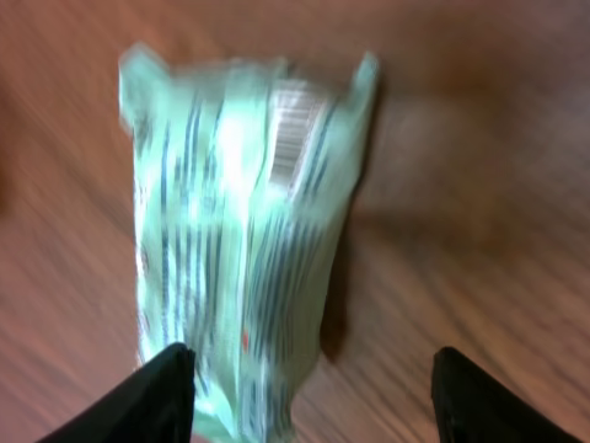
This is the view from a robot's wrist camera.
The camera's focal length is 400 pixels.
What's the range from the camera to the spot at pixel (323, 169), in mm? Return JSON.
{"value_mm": 113}

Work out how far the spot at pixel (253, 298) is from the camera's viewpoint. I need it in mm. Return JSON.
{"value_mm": 119}

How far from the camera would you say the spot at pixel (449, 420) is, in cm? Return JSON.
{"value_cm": 8.2}

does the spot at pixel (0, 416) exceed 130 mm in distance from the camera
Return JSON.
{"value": true}

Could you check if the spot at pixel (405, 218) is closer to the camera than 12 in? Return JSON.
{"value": true}

